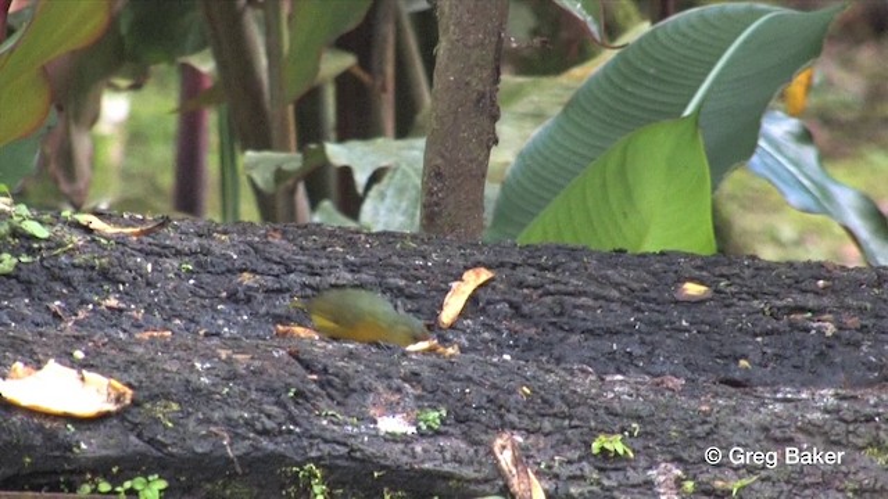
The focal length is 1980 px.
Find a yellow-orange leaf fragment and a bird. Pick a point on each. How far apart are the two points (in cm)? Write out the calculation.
Yellow-orange leaf fragment: at (115, 229), depth ≈ 154.8 cm
Bird: at (362, 318), depth ≈ 148.6 cm
Offset in the image plane ≈ 20.7 cm
Depth offset = 154.8 − 148.6 = 6.2 cm
Distance = √(offset in the image plane² + depth offset²) = √(20.7² + 6.2²) = 21.6 cm
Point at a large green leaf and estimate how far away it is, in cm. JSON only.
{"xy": [637, 196], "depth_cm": 176.5}
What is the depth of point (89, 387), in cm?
129.1
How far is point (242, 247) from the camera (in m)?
1.548
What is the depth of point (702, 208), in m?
1.740
